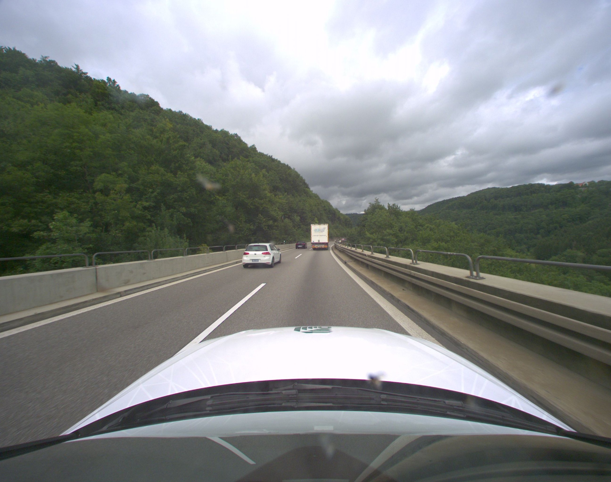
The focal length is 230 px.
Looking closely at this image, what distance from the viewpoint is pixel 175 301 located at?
5.84 meters

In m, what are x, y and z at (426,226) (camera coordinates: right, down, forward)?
(34.76, -3.91, 68.28)

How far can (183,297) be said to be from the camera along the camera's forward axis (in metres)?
6.32

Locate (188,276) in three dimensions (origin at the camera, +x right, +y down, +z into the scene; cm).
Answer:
(-521, 158, 981)

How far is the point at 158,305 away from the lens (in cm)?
555

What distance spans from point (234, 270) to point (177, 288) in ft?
14.3

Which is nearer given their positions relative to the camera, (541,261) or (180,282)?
(180,282)

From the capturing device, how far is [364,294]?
6467 mm

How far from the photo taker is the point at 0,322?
4075 millimetres

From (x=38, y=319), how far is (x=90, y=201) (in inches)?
918

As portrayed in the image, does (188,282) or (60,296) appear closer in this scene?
(60,296)

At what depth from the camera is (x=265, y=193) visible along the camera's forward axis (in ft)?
130

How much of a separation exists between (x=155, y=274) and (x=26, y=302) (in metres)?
3.96

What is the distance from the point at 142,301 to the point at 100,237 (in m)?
20.1

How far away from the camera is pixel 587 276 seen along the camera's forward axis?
40.5 m

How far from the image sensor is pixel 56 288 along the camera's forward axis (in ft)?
18.0

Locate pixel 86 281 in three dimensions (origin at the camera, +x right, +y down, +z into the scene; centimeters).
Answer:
(-605, 112, 618)

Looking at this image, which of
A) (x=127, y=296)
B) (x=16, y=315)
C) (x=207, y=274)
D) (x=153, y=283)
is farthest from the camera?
(x=207, y=274)

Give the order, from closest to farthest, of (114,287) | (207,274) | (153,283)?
(114,287) < (153,283) < (207,274)

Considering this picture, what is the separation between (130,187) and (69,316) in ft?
97.4

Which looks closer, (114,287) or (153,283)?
(114,287)

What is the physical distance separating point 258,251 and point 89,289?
649 centimetres

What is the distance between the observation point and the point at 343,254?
21.4m
